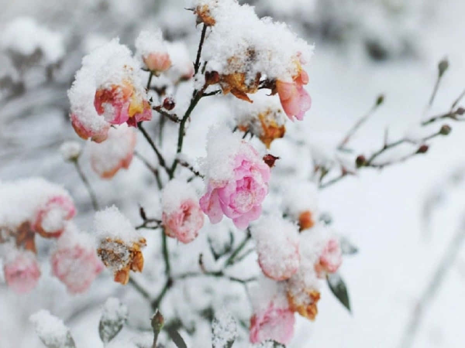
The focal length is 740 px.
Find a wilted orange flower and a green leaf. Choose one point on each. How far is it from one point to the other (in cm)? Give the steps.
Wilted orange flower: at (121, 257), depth ≈ 46.7 cm
Green leaf: at (339, 289), depth ≈ 57.8 cm
Offset across the image ≈ 15.7 cm
Depth offset = 57.8 - 46.7 = 11.1 cm
Total distance = sqrt(offset across the image^2 + depth offset^2) = sqrt(15.7^2 + 11.1^2) = 19.2 cm
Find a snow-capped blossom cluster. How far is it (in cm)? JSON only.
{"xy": [107, 92], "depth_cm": 43.7}
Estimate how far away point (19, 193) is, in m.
0.577
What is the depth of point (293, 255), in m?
0.512
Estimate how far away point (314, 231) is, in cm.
57.0
